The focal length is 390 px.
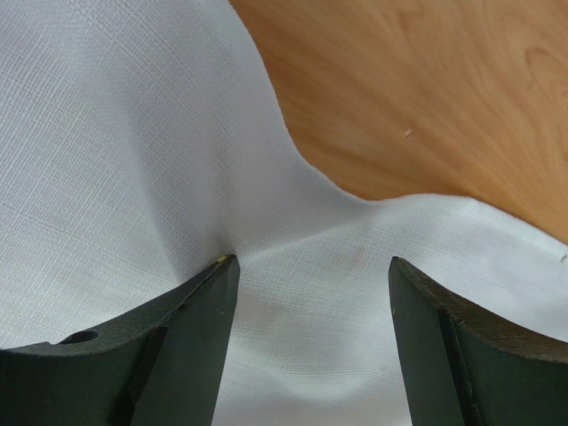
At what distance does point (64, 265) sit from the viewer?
0.459 ft

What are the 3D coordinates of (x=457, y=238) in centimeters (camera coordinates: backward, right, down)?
(-17.4, 8.2, 1.2)

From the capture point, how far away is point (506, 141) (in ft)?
0.525

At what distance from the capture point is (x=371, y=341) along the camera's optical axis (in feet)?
0.611

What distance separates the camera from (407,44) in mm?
133

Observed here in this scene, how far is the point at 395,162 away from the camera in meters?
0.152

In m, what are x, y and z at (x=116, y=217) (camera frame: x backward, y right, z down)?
(-0.136, -0.057, 0.002)

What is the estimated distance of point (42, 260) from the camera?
5.41 inches

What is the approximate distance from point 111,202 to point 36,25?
54mm

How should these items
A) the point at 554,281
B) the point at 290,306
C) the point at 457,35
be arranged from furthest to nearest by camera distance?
the point at 554,281 → the point at 290,306 → the point at 457,35

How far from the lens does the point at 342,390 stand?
0.640 ft

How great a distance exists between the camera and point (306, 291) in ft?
0.545

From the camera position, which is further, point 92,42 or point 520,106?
point 520,106

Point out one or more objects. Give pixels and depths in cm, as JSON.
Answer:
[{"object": "napkin", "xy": [90, 151], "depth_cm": 12.5}]

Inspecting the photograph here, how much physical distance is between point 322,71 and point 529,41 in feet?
0.279

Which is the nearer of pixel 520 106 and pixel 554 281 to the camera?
pixel 520 106

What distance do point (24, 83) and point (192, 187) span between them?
0.179 feet

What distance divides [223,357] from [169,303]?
40mm
